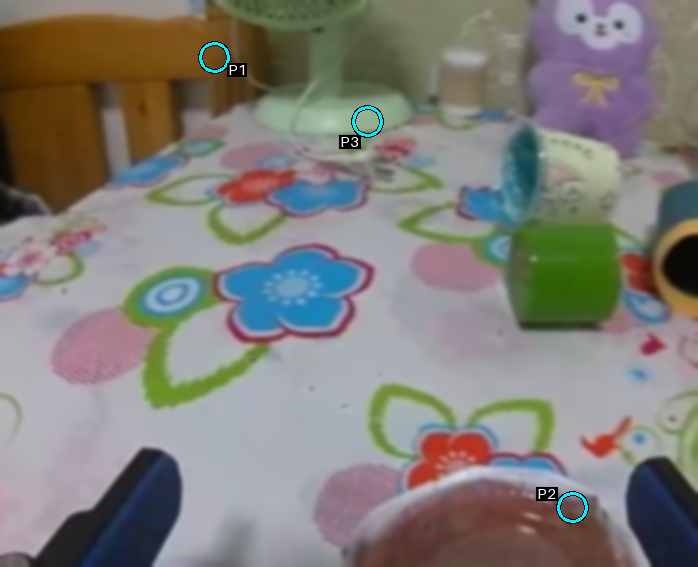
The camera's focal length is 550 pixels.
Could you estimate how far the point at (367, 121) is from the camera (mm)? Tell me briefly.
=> Estimated at 535 mm.
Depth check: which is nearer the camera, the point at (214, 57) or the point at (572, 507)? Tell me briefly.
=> The point at (572, 507), by the look of it.
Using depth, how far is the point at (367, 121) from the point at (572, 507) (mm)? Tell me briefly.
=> About 487 mm.
